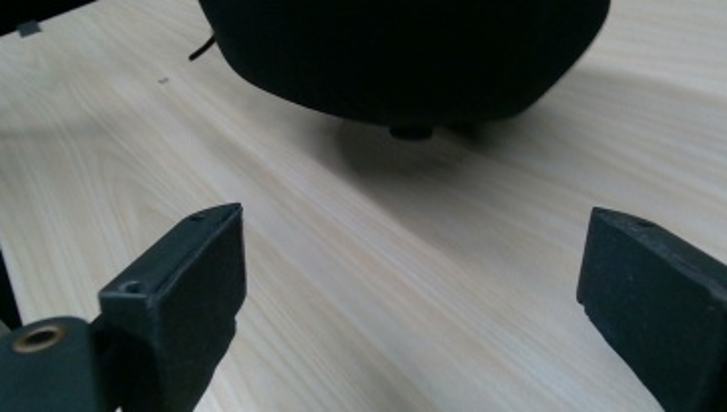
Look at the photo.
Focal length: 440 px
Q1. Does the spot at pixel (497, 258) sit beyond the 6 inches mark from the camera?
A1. yep

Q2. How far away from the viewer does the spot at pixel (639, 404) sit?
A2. 5.4 inches

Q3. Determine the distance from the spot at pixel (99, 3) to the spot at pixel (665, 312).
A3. 26.6 inches

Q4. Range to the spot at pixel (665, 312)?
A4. 2.8 inches

